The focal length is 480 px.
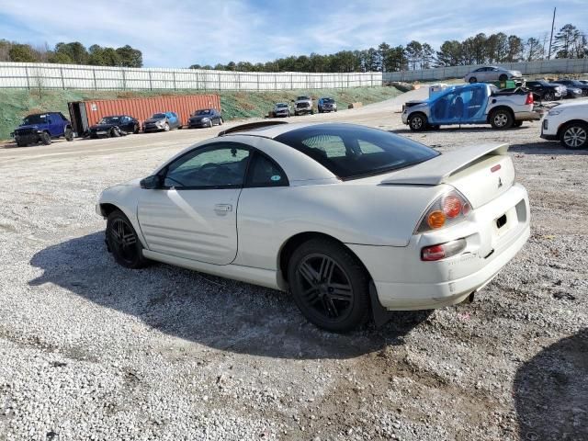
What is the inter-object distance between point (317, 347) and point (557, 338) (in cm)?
159

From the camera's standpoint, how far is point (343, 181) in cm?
337

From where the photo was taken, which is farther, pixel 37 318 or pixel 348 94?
pixel 348 94

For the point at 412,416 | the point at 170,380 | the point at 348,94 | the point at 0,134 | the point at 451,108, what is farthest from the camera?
the point at 348,94

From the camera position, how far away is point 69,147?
23.9 metres

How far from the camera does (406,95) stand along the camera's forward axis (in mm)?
66062

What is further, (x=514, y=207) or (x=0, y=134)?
(x=0, y=134)

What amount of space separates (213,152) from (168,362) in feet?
6.15

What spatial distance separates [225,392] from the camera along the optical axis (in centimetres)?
287

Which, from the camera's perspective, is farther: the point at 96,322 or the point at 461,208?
the point at 96,322

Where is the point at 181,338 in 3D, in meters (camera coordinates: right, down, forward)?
(-0.83, 0.87, 3.57)

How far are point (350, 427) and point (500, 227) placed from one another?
1.74 meters

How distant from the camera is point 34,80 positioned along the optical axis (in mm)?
41906

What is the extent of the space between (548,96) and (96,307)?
135 feet

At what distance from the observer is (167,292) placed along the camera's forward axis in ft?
14.4

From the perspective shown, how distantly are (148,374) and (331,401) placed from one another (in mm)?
1203

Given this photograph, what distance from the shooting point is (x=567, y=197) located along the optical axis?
7.11 meters

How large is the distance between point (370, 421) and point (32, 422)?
73.0 inches

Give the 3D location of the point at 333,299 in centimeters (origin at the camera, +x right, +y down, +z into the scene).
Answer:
(28, 56, 340)

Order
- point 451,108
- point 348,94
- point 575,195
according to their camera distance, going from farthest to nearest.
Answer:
point 348,94, point 451,108, point 575,195

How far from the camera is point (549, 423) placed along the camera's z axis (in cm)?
242

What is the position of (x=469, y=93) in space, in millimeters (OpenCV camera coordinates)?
(6421, -4644, 17578)

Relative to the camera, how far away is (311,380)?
2.94 meters
